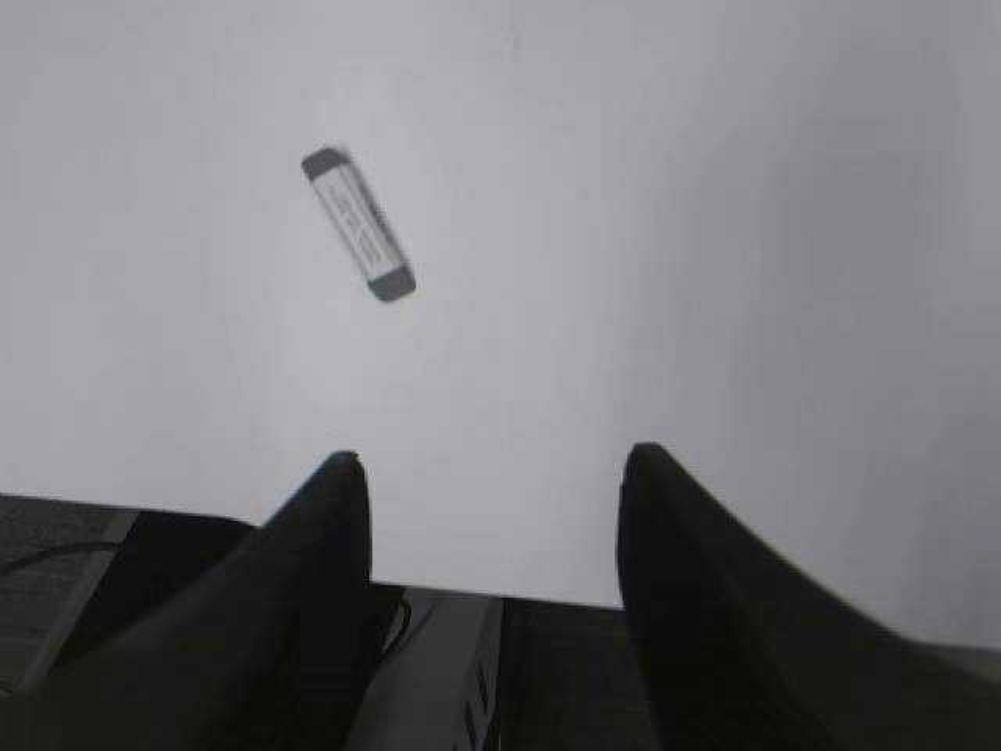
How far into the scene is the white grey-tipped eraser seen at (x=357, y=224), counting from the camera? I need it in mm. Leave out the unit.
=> 295
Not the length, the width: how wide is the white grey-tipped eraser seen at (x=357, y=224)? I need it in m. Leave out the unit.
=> 0.020
